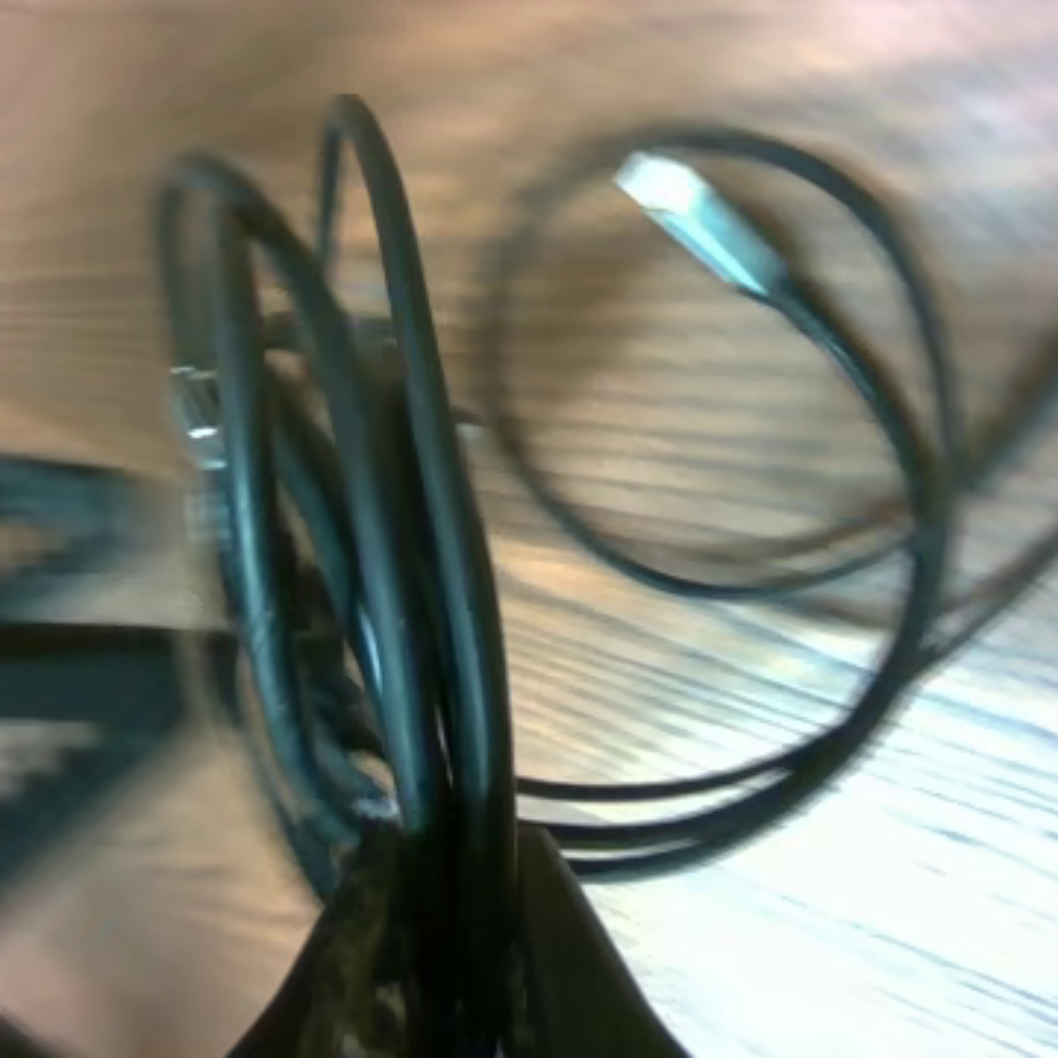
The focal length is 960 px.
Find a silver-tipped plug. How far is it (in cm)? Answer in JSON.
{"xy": [659, 180], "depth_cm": 19.1}
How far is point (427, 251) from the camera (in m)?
0.223
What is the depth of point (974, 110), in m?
0.160
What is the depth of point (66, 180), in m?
0.277
